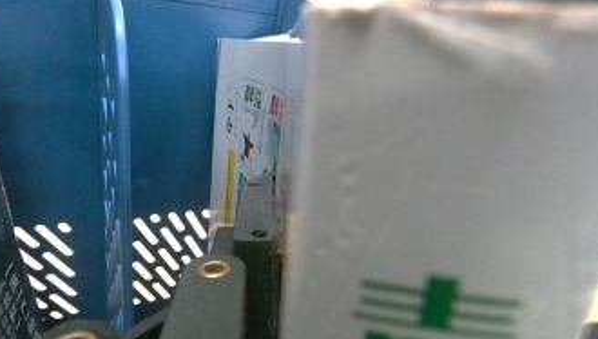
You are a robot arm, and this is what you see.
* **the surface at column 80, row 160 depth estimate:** 18.8cm
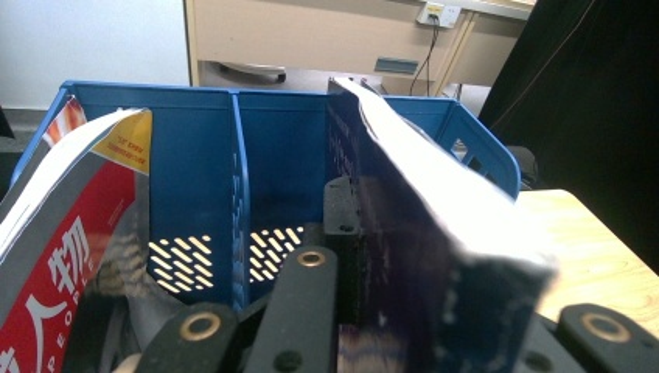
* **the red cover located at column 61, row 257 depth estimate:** 13.9cm
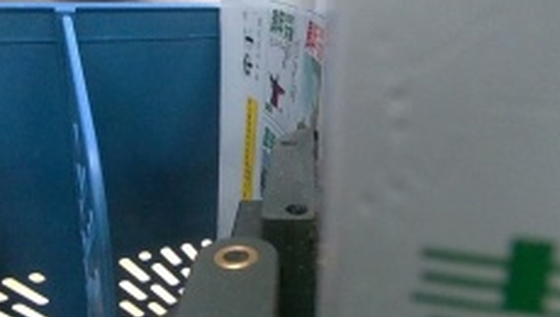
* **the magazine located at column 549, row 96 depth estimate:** 4.5cm
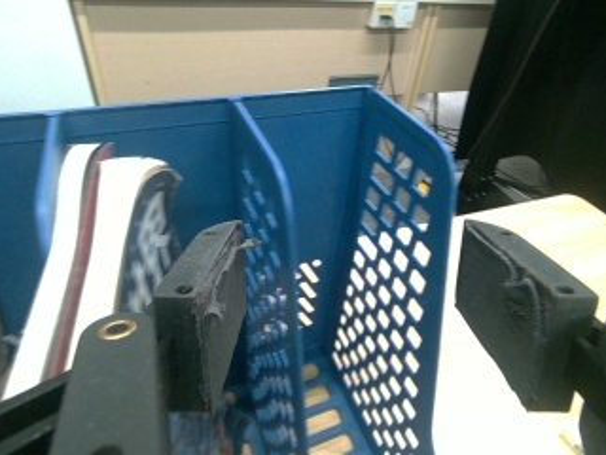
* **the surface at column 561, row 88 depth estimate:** 149.6cm
